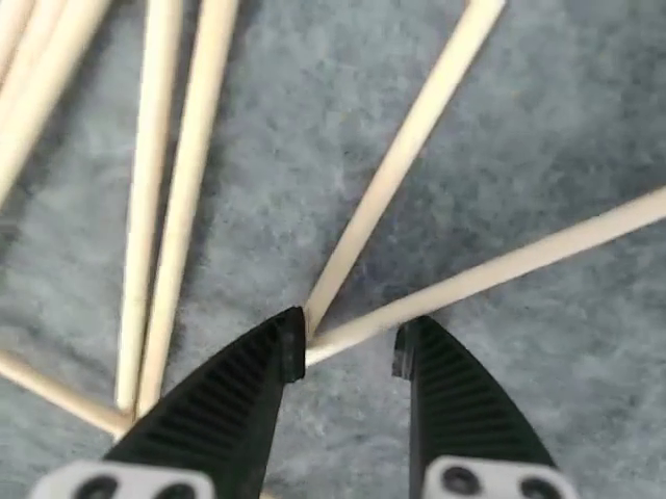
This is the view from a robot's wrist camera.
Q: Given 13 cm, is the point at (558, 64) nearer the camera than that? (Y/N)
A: Y
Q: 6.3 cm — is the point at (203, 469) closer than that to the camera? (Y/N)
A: N
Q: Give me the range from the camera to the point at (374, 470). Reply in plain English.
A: Somewhere near 16 cm.
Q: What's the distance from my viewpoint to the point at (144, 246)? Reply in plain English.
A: Looks like 12 cm.
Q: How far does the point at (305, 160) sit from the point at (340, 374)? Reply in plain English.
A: Looks like 7 cm.
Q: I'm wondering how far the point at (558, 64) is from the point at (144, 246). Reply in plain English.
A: I get 10 cm.
